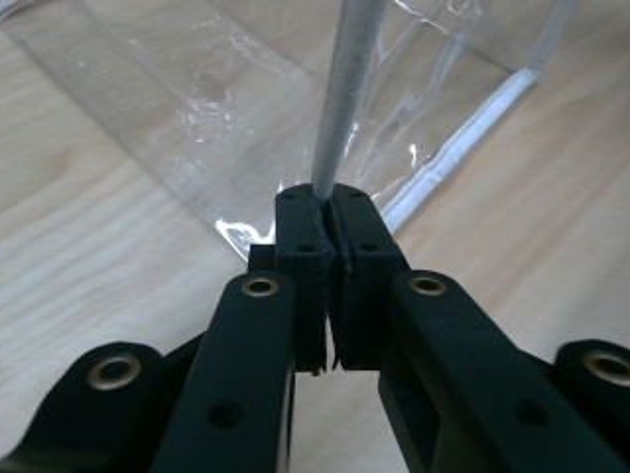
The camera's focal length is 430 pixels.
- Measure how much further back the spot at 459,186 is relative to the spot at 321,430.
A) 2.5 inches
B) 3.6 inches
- A
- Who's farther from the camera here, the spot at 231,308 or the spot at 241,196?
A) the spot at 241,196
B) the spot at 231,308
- A
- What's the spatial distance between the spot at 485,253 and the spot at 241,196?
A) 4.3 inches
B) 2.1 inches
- A
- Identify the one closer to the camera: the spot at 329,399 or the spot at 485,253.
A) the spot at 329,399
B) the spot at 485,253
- A
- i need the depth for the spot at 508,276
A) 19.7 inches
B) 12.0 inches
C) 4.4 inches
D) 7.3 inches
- D
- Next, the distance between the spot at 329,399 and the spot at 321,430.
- 0.4 inches
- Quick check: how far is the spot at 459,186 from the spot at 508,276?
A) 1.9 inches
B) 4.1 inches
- A
